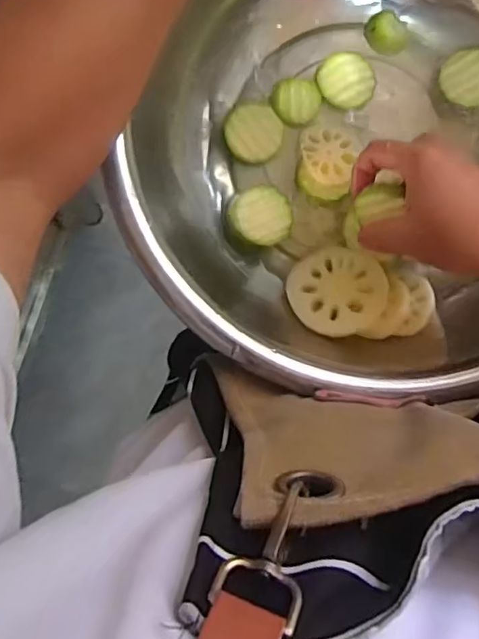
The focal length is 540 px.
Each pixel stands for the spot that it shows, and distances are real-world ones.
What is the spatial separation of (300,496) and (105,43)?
22.5 cm

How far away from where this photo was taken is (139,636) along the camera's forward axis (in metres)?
0.17

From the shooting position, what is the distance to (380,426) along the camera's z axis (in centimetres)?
27.4

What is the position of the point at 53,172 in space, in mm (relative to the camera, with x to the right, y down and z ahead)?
(-92, -75, 265)

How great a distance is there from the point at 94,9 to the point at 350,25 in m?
0.26

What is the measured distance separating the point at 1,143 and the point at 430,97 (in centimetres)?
34.2

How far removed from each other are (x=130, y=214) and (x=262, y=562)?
0.21 m

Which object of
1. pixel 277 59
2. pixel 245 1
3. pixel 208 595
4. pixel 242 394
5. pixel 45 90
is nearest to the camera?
pixel 208 595

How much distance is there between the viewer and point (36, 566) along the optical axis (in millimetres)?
179

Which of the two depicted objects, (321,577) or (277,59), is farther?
(277,59)

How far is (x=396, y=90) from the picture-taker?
422 mm

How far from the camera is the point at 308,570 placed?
0.620ft

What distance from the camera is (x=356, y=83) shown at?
0.41 m

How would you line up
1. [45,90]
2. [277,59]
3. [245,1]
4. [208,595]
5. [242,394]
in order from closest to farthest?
[208,595], [45,90], [242,394], [245,1], [277,59]

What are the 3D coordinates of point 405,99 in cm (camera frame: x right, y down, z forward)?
(14.2, -18.8, 42.1)

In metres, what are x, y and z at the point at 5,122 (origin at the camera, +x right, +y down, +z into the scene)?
(-0.103, -0.089, 0.234)

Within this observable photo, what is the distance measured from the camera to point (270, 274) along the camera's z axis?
0.44 metres

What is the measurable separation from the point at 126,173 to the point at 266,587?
238 mm

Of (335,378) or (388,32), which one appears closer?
(335,378)

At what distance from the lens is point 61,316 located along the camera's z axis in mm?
1276

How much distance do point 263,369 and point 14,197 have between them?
16.8cm

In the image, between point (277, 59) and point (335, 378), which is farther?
point (277, 59)

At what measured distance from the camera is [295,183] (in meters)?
0.43
